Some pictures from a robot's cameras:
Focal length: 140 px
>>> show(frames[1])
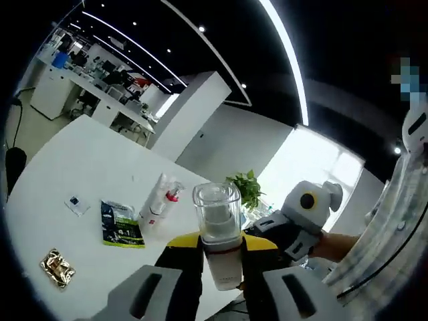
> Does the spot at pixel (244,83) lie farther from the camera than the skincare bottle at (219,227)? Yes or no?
Yes.
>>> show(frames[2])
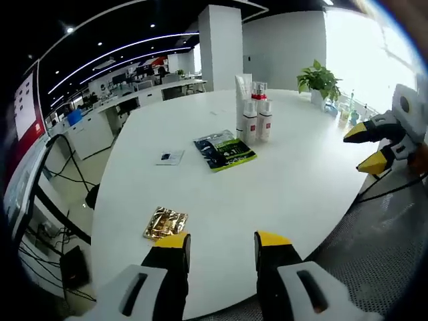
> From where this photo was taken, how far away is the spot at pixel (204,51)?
2095mm.
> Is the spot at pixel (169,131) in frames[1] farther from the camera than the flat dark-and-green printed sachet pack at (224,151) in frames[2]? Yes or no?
Yes.
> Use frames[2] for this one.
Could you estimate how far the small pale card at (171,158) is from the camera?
345mm.
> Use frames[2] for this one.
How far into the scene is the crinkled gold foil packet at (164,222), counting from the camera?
207mm.
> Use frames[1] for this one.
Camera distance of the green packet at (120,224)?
286mm.
